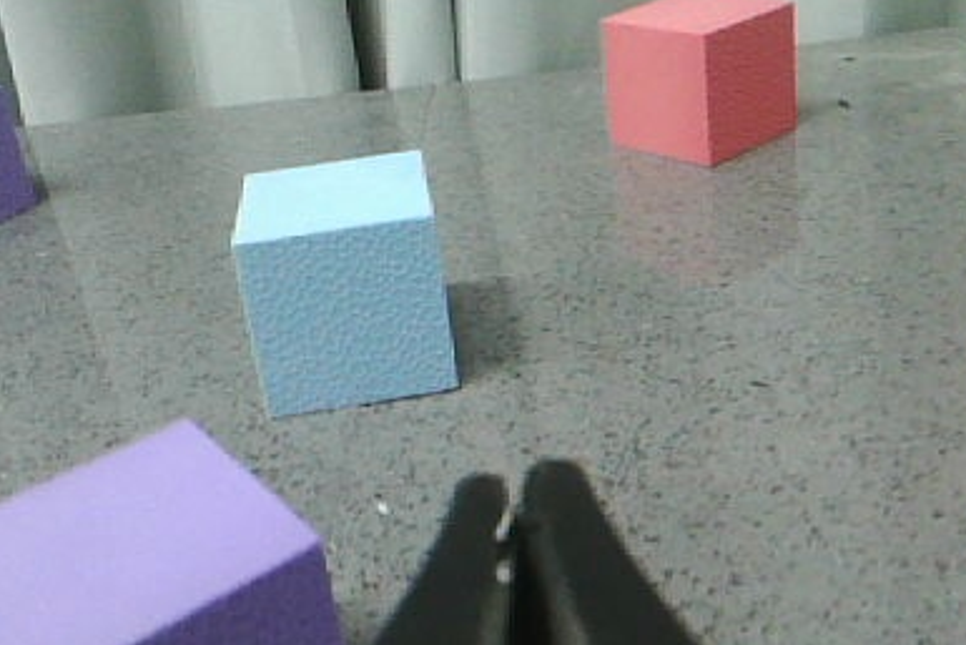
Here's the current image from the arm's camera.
With respect to the fingers, the purple cube at pixel (x=129, y=618) is located on the left.
Measured along the approach axis, the fingertips are short of the purple cube at pixel (x=129, y=618) by 8 centimetres.
